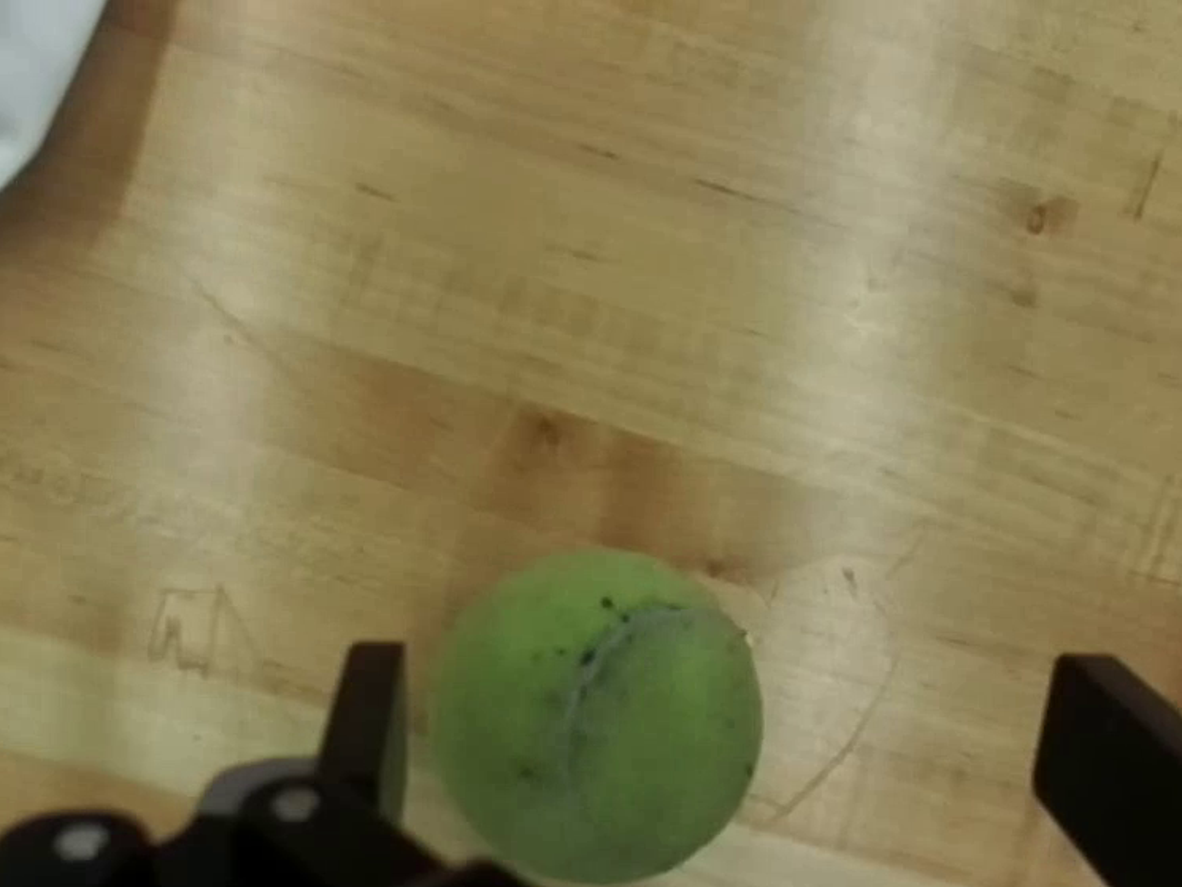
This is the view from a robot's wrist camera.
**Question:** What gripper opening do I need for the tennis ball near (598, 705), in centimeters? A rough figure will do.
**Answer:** 6 cm

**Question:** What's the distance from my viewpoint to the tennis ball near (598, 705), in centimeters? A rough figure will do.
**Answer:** 21 cm

